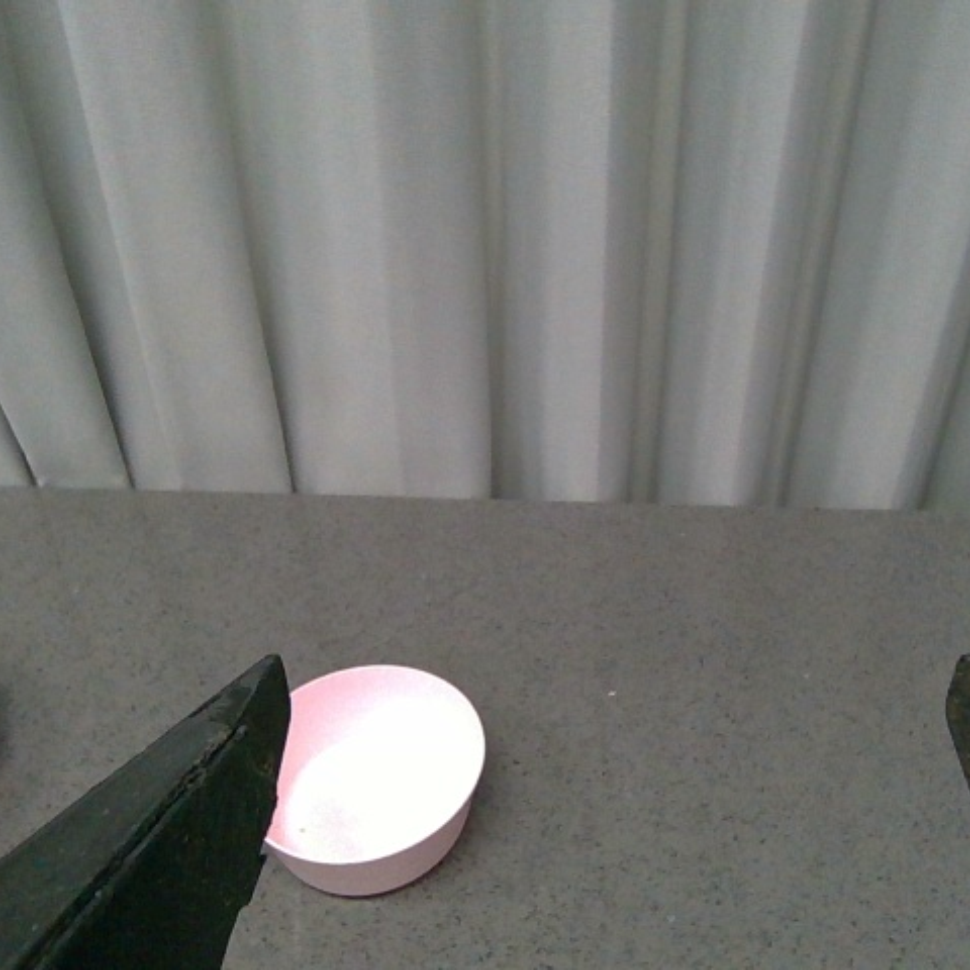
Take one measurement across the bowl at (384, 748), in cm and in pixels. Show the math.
Physical span ≈ 12.1 cm
Edge pixels: (358, 896), (398, 667)
Span in pixels = √((398 - 358)² + (896 - 667)²) = 232 px
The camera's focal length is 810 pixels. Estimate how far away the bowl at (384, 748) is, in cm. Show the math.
Depth = focal length × physical span / span in pixels = 810 × 12.1 / 232 = 42.2 cm
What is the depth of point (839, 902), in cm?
38.3
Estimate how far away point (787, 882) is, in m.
0.393
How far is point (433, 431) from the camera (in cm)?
67.3
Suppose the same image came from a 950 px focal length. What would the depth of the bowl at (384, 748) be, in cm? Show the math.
Depth = focal length × physical span / span in pixels = 950 × 12.1 / 232 = 49.5 cm
